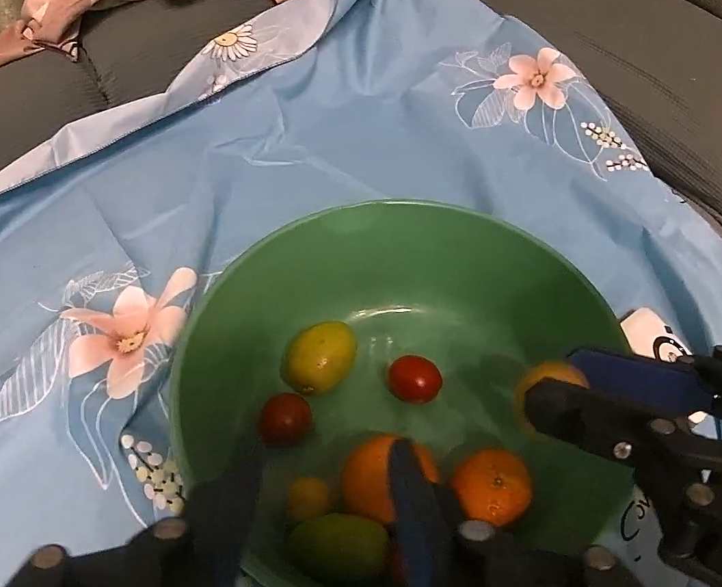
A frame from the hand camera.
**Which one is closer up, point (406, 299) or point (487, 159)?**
point (406, 299)

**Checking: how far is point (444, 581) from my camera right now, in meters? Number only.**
0.063

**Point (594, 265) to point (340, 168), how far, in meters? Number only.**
0.253

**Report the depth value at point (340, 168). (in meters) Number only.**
0.399

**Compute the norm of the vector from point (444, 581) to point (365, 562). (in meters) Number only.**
0.094

